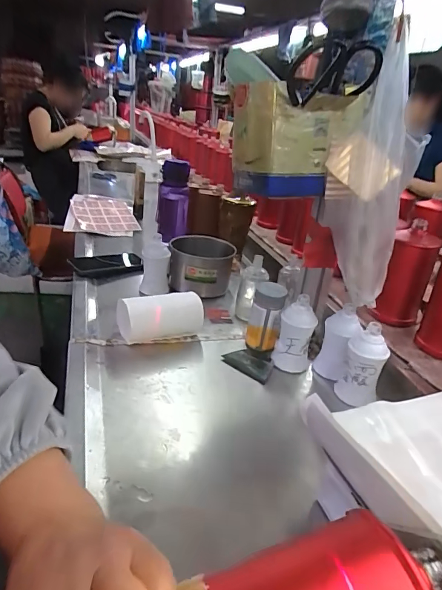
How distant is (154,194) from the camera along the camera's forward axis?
6.035ft

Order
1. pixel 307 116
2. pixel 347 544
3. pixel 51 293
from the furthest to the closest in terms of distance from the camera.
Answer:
pixel 51 293, pixel 307 116, pixel 347 544

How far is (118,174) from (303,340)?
58.46 inches

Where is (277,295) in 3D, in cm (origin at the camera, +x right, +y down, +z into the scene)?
(9.1, 0.1, 64.1)

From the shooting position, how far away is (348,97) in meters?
0.480

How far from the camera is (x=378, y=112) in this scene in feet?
1.670

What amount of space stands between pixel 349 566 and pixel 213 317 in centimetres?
56.0

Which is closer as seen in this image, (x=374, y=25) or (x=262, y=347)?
(x=374, y=25)

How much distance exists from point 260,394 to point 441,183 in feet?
5.800

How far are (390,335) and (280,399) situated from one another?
26.1 centimetres

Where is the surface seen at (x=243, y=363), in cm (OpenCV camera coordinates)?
(3.4, 10.7, 62.3)

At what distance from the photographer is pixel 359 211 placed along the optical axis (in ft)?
1.732

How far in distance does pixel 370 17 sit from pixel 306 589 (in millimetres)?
597

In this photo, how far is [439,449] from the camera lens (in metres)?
0.427

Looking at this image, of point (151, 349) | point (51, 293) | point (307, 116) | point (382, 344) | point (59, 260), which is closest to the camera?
point (307, 116)

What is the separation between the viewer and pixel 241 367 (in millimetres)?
620

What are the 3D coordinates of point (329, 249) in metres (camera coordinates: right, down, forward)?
(0.176, -0.073, 0.651)

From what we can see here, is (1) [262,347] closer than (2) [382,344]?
No

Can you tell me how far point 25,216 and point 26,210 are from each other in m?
0.046

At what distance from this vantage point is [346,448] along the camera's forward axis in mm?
340

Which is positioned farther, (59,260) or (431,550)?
(59,260)

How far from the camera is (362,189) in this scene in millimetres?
534

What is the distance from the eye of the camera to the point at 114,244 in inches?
42.78
